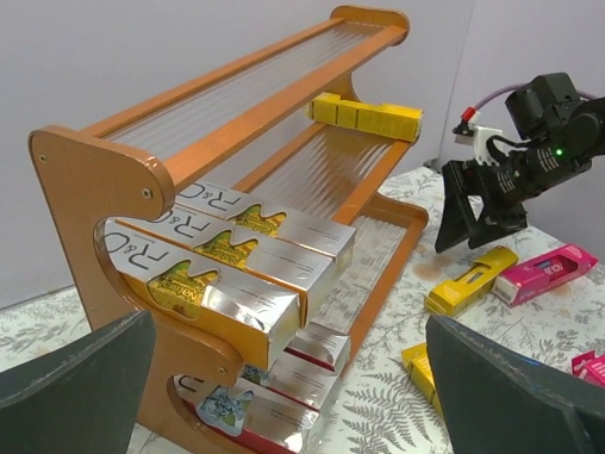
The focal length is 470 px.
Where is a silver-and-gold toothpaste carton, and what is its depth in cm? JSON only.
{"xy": [250, 311], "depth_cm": 31.9}
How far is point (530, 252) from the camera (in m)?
0.723
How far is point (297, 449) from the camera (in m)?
0.385
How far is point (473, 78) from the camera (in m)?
0.835
